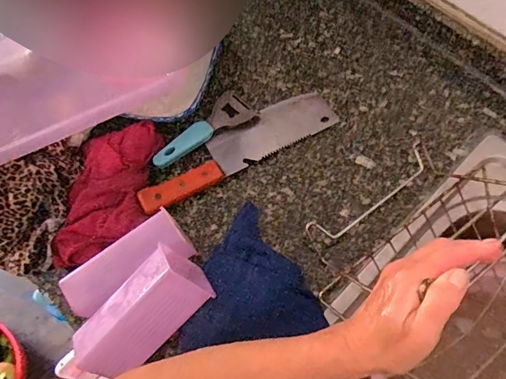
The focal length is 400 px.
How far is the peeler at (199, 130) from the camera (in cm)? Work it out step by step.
Edges: (152, 164), (254, 109)
Actual size across the view ≈ 14.7 cm
Apparent size = sqrt((254 - 152)^2 + (164 - 109)^2) = 116 px
Depth = focal length * actual size / apparent size = 400 * 14.7 / 116 = 50.7 cm
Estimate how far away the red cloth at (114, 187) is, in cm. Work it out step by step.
Edges: (133, 123), (86, 261)
Actual size across the view ≈ 16.9 cm
Apparent size = sqrt((133 - 86)^2 + (261 - 123)^2) = 146 px
Depth = focal length * actual size / apparent size = 400 * 16.9 / 146 = 46.3 cm
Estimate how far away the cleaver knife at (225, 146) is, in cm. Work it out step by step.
Edges: (137, 197), (327, 103)
Actual size across the view ≈ 26.6 cm
Apparent size = sqrt((327 - 137)^2 + (197 - 103)^2) = 212 px
Depth = focal length * actual size / apparent size = 400 * 26.6 / 212 = 50.2 cm
